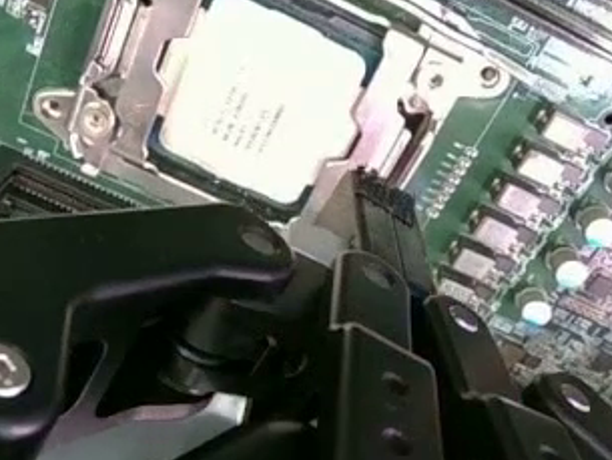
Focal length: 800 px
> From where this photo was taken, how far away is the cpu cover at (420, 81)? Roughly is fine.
Somewhere near 7 inches.
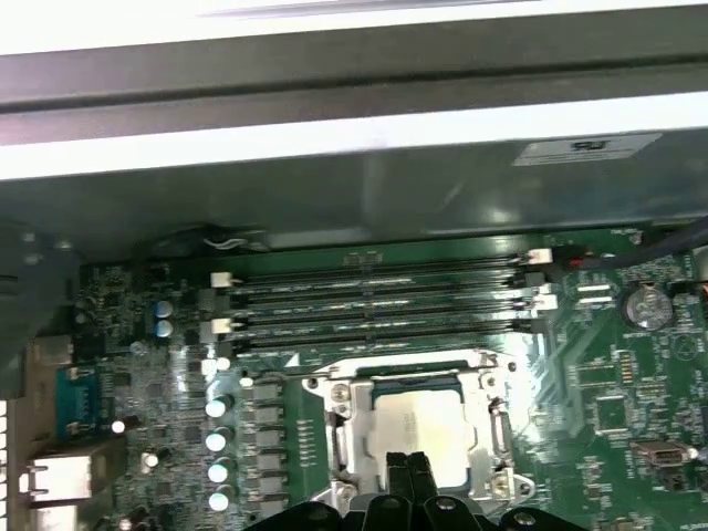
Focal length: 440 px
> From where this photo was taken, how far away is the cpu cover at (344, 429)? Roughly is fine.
Somewhere near 8 inches.
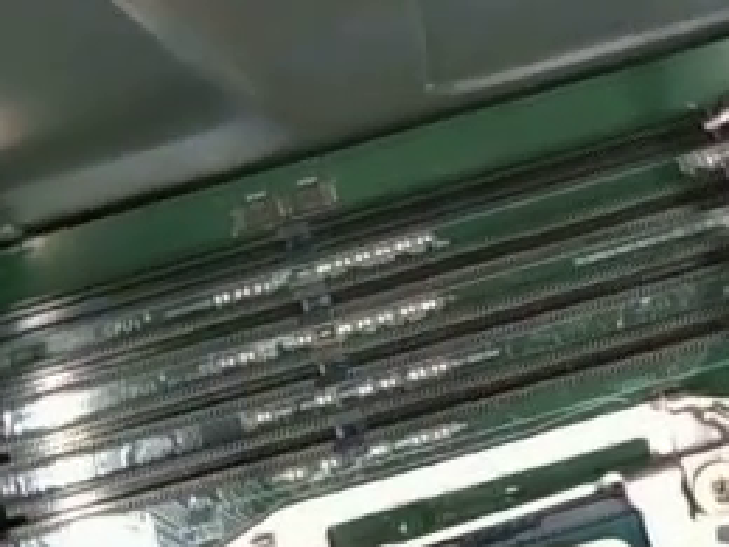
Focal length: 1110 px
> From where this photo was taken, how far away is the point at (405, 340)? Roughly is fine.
Somewhere near 7 inches.
